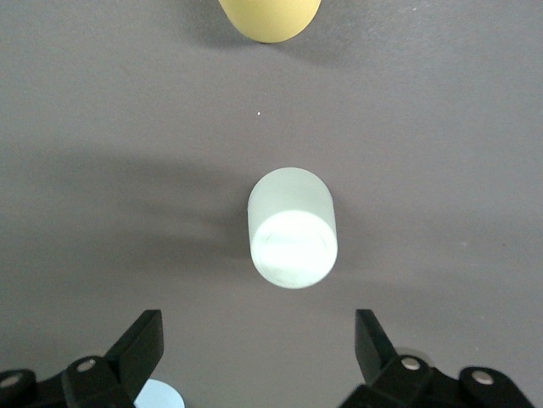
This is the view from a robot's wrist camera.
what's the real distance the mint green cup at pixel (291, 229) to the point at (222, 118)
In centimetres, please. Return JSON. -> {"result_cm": 12.0}
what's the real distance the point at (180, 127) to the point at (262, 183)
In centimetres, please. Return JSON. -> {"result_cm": 8.1}
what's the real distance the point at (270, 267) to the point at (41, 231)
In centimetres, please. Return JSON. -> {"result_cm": 22.7}
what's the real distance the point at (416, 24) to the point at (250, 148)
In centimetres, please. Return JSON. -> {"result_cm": 15.7}
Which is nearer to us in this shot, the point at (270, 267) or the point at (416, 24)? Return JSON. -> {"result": "point at (270, 267)"}
